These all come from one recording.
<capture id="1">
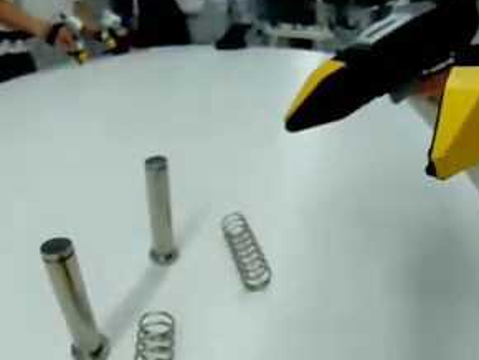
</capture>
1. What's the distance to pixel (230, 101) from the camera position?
20.6 inches
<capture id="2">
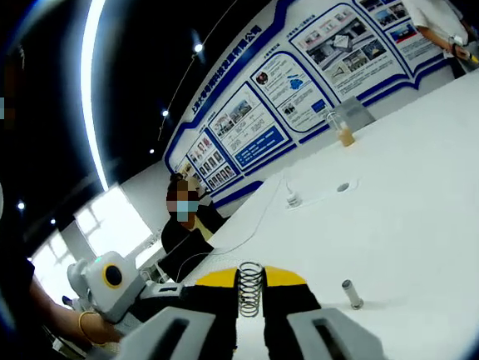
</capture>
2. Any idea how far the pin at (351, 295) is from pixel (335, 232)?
7.4 inches
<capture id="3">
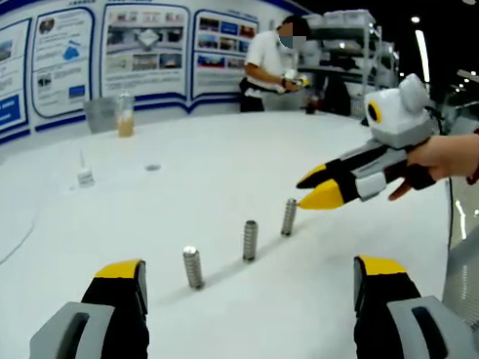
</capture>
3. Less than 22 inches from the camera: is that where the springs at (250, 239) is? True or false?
true
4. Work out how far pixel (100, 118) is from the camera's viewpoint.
52.0 inches
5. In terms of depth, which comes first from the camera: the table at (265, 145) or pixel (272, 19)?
the table at (265, 145)
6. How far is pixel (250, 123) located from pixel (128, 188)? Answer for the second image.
147.5 inches
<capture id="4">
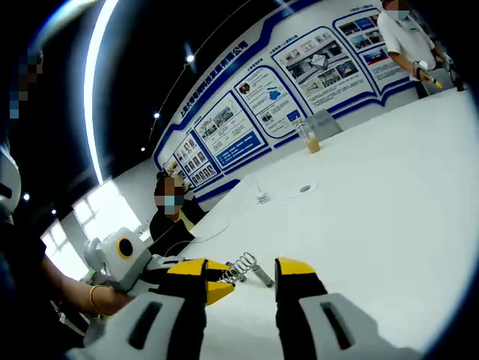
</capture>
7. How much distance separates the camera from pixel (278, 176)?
31.6 inches
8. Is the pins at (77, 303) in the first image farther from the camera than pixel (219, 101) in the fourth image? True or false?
false
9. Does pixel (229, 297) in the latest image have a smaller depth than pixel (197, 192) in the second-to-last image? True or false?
true
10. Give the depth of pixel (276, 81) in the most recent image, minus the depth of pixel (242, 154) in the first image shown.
56.2 inches
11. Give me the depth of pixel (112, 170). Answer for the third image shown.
17.9 inches
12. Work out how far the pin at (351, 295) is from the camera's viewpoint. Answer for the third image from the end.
5.3 inches
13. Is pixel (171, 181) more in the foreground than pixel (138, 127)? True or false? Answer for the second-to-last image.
true
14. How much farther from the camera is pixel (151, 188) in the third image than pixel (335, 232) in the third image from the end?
3.3 inches
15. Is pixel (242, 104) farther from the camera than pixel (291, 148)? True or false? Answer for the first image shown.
true
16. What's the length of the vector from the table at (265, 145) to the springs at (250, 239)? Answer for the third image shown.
19.6 inches
